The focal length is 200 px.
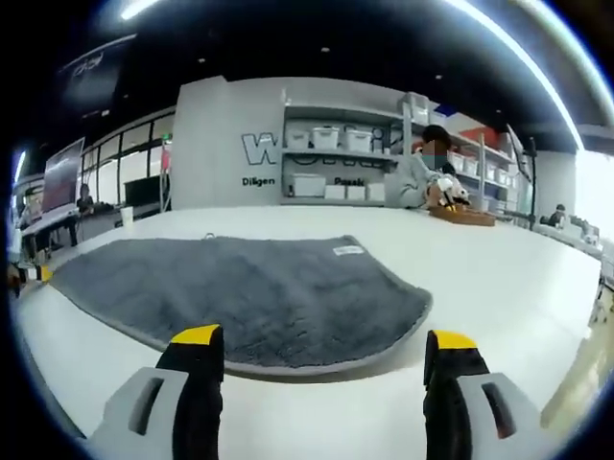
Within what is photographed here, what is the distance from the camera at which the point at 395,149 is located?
2.696 meters

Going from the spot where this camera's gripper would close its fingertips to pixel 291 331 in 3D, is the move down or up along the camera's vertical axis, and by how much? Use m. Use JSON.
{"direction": "down", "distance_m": 0.024}

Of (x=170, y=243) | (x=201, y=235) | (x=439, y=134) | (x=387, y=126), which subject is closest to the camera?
(x=170, y=243)

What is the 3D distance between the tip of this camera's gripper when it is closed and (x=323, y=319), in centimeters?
5.4

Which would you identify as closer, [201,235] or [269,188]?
[201,235]

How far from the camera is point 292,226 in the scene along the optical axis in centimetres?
59.3

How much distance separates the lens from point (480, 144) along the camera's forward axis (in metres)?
2.250

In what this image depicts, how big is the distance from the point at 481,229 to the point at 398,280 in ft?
2.510

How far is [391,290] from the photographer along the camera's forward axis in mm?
230

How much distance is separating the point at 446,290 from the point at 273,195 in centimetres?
272.0

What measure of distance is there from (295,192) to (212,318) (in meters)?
2.337

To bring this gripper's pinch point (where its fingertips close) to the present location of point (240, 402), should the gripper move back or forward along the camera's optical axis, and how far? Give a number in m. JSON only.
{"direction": "back", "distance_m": 0.036}

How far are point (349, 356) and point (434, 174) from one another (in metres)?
1.355

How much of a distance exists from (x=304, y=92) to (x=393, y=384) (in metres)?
3.221

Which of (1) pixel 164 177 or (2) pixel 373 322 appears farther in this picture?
(1) pixel 164 177

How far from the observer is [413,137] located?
8.201ft

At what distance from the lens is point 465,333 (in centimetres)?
14.6

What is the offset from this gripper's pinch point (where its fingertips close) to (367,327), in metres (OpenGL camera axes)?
(0.033, -0.023, -0.038)

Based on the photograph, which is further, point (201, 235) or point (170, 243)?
point (201, 235)

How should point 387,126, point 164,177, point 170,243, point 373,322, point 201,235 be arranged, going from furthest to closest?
1. point 387,126
2. point 164,177
3. point 201,235
4. point 170,243
5. point 373,322

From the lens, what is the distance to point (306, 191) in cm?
241.4

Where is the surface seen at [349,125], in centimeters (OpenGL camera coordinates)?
(45.6, 164.8, -257.9)

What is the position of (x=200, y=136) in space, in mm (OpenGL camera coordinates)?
(-1677, 1476, -2293)

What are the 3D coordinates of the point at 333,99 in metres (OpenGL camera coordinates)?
(0.225, 2.054, -2.462)

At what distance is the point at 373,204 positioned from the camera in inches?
97.30

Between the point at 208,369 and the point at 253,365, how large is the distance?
0.219 ft

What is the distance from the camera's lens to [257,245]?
0.391 metres
